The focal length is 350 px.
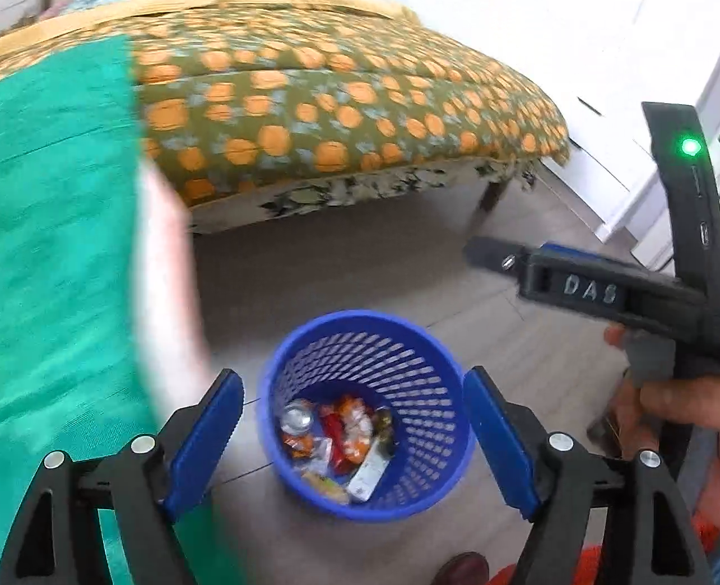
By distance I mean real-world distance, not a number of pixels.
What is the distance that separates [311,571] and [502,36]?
2212 mm

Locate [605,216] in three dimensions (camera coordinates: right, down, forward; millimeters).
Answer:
(1168, -357, 1302)

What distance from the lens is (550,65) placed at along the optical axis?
1223mm

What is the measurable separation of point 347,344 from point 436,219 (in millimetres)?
683

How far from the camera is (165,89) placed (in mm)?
327

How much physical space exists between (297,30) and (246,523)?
3.045 ft

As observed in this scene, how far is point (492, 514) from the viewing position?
528 millimetres

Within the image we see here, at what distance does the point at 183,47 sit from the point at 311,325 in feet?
1.468

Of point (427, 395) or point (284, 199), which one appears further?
point (284, 199)

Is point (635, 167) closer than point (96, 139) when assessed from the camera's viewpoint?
No

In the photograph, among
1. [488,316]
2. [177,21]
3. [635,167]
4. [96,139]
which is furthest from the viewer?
[635,167]

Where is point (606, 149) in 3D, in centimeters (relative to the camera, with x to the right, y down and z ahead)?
(113.2, -64.7, 117.4)

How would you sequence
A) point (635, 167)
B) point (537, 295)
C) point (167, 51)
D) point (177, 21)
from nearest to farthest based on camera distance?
point (537, 295)
point (167, 51)
point (177, 21)
point (635, 167)

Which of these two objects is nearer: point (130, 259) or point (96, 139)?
point (130, 259)

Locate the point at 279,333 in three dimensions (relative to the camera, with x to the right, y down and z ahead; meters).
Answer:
(-0.157, 0.080, 0.661)

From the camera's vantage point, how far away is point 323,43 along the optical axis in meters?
0.478

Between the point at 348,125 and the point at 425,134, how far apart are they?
0.482 ft

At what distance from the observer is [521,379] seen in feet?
2.416

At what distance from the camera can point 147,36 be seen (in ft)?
1.378

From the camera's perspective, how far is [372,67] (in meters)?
0.499

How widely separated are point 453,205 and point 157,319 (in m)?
1.092

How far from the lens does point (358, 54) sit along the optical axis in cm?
49.5

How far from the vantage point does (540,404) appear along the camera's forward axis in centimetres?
70.5
